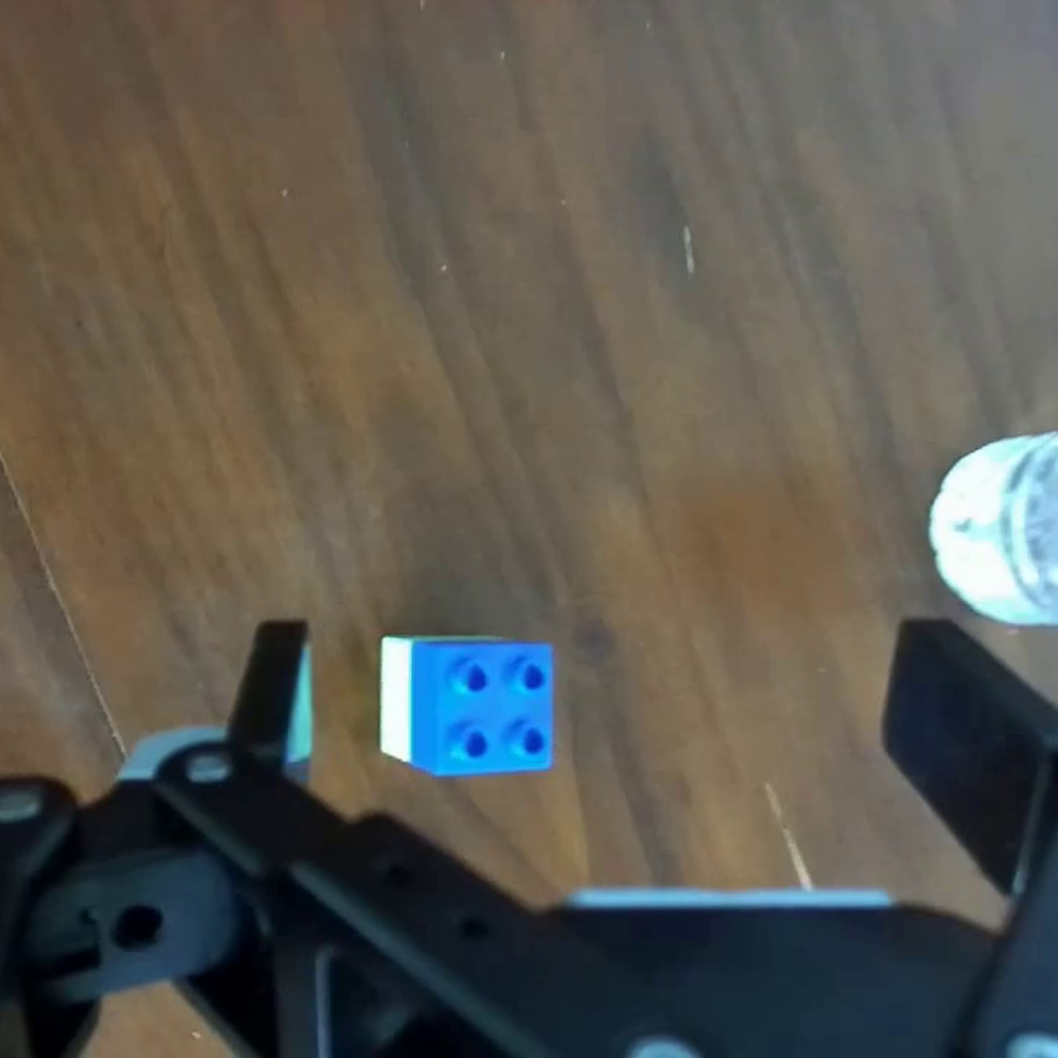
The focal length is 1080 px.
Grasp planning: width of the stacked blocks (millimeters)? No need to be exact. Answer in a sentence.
For the stacked blocks, the width is 34 mm.
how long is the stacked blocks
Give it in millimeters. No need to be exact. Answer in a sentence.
The estimated length of the stacked blocks is 47 mm.
